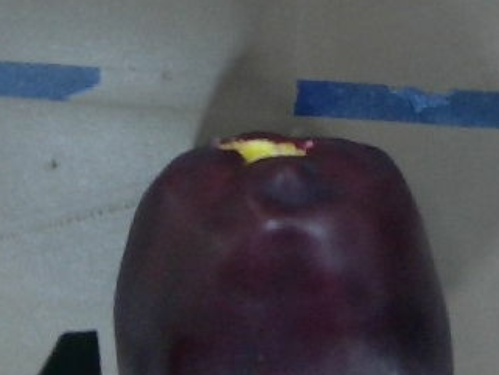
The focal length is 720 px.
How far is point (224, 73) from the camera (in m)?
0.183
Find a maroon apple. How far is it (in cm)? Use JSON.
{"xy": [282, 327], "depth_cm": 13.6}
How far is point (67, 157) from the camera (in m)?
0.196
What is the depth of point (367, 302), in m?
0.140
